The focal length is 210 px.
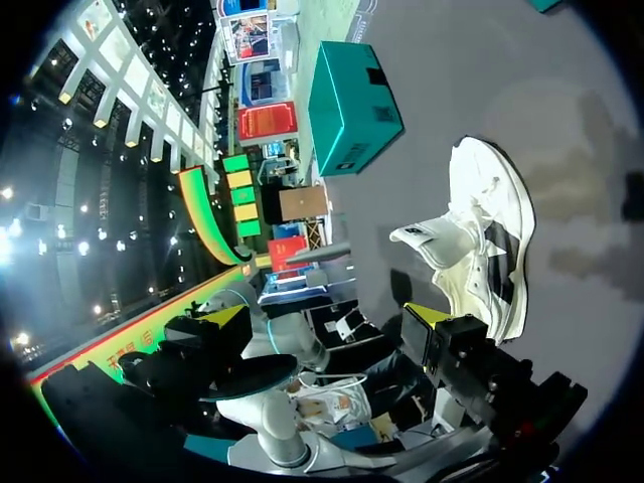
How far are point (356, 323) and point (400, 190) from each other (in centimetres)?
194.5

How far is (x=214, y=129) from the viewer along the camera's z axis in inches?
284.26

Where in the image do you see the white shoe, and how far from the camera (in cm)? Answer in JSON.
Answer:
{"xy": [488, 243], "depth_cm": 18.1}

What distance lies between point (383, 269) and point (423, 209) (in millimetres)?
305

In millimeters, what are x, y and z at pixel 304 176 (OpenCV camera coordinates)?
(-715, -1771, 6713)

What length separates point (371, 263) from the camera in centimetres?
77.8

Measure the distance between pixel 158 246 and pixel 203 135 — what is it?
477.2cm

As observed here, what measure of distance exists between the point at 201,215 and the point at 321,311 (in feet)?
19.02

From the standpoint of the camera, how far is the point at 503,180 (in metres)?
0.17

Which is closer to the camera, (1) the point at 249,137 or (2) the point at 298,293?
(2) the point at 298,293

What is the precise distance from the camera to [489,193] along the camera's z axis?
0.601ft

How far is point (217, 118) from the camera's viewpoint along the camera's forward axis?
23.270ft

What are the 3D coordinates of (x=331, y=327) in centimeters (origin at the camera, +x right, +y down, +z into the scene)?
(5.7, 111.7, 231.5)

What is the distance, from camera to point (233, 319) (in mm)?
91

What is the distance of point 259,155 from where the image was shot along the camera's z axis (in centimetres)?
715.1

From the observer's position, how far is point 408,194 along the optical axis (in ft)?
1.51

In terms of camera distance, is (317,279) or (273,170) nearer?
(317,279)

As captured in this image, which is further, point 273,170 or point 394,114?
point 273,170
